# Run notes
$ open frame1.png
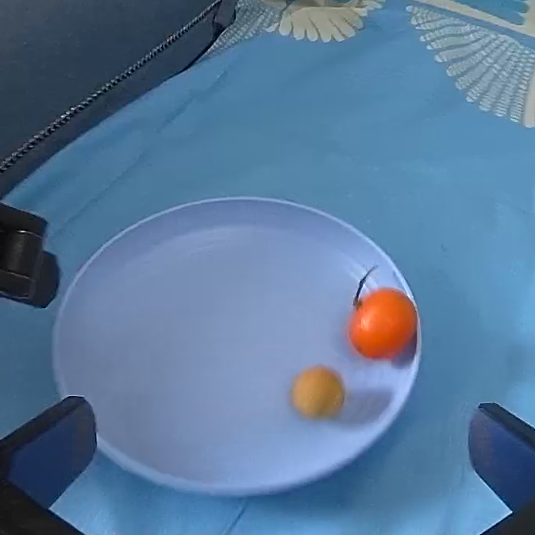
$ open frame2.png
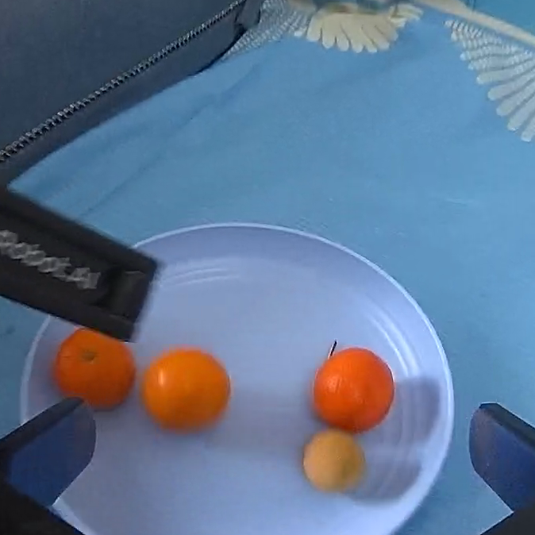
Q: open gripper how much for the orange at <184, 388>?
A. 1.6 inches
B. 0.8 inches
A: A
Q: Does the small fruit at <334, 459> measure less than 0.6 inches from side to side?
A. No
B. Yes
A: A
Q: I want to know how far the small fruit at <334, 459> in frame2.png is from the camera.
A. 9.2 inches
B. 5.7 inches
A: A
